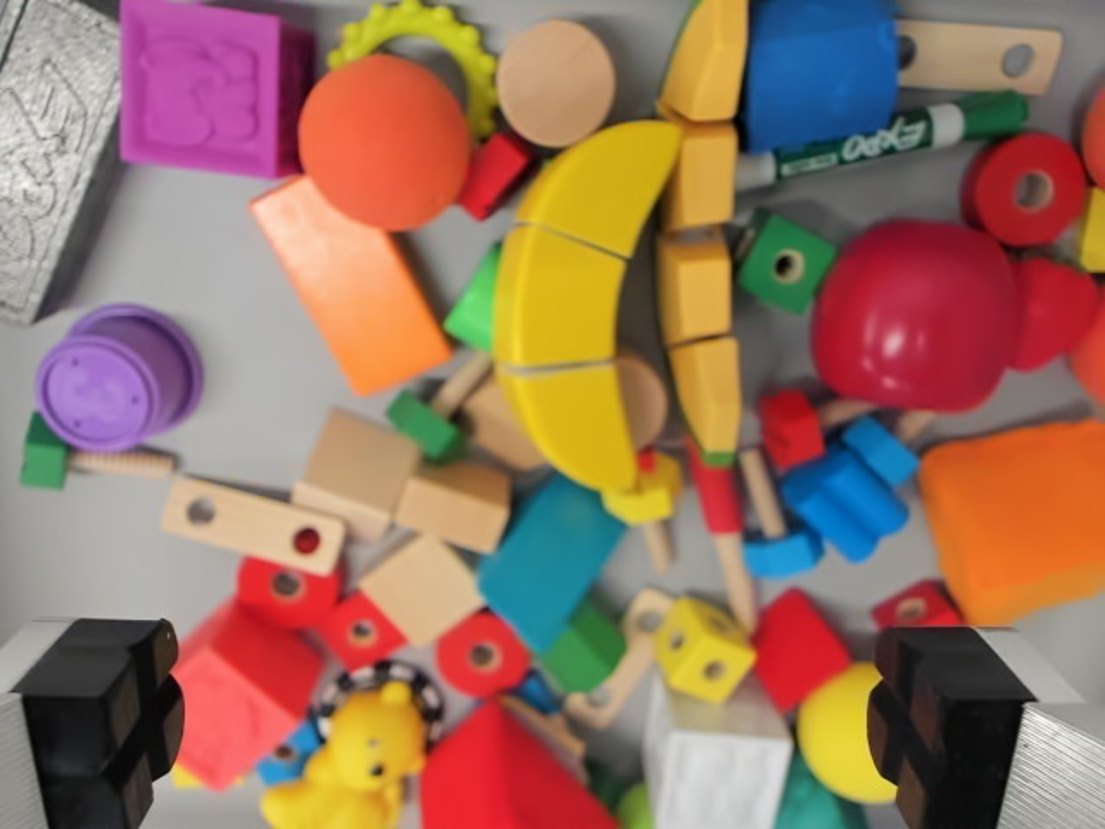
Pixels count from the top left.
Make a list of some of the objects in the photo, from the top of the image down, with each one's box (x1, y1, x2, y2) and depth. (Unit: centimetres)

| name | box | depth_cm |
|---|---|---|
| purple rubber block | [121, 0, 314, 178] | 30.5 |
| round wooden block | [497, 21, 616, 149] | 31.6 |
| orange ball | [299, 55, 471, 231] | 29.5 |
| green dry-erase marker | [736, 90, 1029, 192] | 35.7 |
| orange rubber block | [250, 176, 451, 396] | 35.9 |
| red toy apple | [811, 219, 1020, 413] | 32.2 |
| red toy apple | [1012, 257, 1098, 371] | 35.2 |
| purple plastic cup | [36, 304, 204, 452] | 35.3 |
| round wooden block | [615, 352, 668, 451] | 35.4 |
| orange rubber block | [919, 421, 1105, 625] | 39.2 |
| teal rectangular block | [478, 475, 625, 653] | 38.9 |
| yellow bear toy | [261, 682, 426, 829] | 41.0 |

